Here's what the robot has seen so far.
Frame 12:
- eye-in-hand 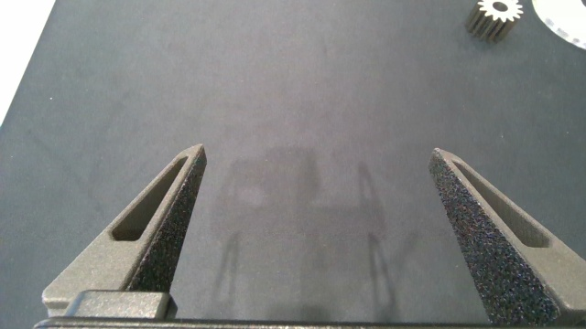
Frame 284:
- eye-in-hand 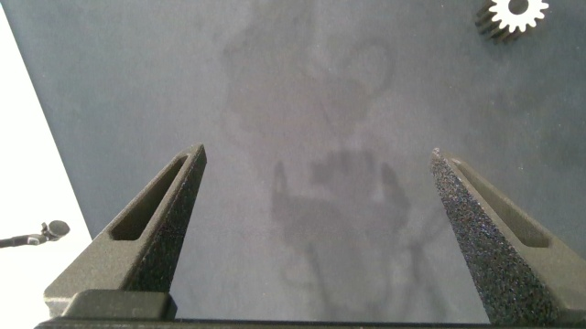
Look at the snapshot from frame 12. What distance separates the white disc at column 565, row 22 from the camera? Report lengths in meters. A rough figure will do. 0.31
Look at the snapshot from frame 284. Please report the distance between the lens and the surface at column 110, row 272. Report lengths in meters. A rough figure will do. 0.07
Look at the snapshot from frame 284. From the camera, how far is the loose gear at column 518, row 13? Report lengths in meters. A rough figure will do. 0.24
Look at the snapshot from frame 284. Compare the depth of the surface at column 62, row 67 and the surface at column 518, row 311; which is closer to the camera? surface at column 518, row 311
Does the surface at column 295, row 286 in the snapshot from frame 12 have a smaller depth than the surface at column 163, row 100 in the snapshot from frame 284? Yes
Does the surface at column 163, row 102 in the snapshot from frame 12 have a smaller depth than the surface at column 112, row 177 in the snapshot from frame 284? Yes
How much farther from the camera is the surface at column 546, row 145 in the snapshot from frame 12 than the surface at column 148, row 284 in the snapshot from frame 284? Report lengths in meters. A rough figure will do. 0.18
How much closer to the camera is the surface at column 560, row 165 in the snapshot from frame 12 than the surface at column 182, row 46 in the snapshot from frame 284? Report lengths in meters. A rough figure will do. 0.06
